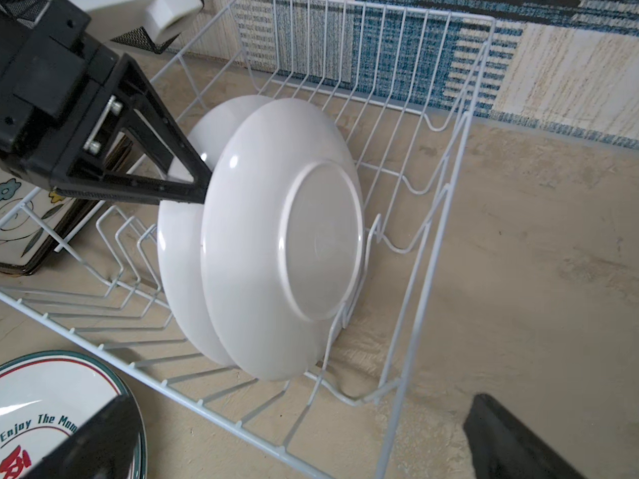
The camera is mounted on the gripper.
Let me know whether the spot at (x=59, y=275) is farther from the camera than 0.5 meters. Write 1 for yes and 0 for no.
0
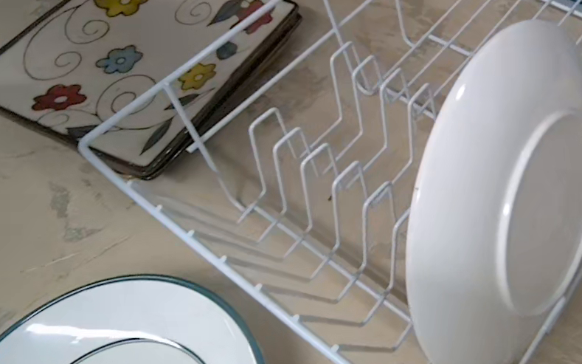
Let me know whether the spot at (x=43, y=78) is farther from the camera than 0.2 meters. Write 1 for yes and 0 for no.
1
